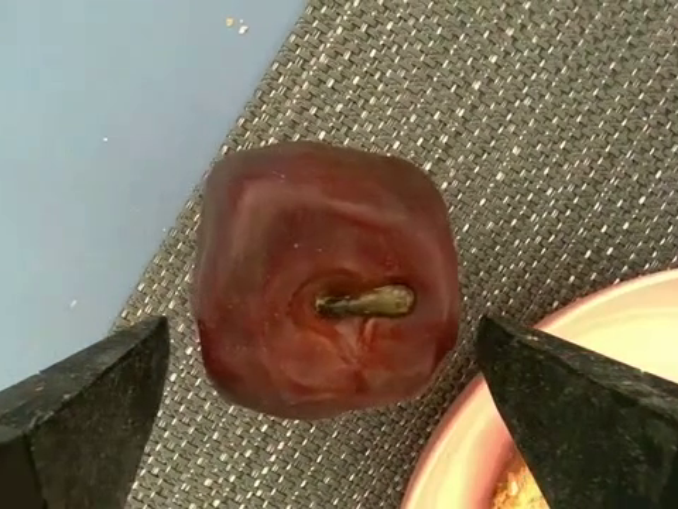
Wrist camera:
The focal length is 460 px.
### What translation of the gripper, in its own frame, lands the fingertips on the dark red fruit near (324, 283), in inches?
left 0.2 in, up 0.9 in, back 0.7 in

